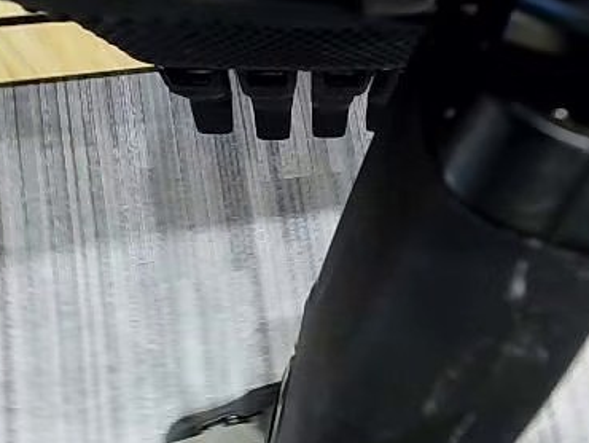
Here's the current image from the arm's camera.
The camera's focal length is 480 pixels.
closer to camera (point column 354, row 388 vs point column 13, row 187): point column 354, row 388
d(point column 354, row 388, point column 19, row 309): 0.656 m
point column 102, row 386 depth from viewpoint: 0.608 m
estimated depth of point column 395, row 440: 0.069 m
point column 333, row 287 depth estimate: 0.068 m
camera-nearest of point column 19, row 309 and point column 386, row 378: point column 386, row 378
Euclidean point column 395, row 440–point column 386, row 378: 0.011 m
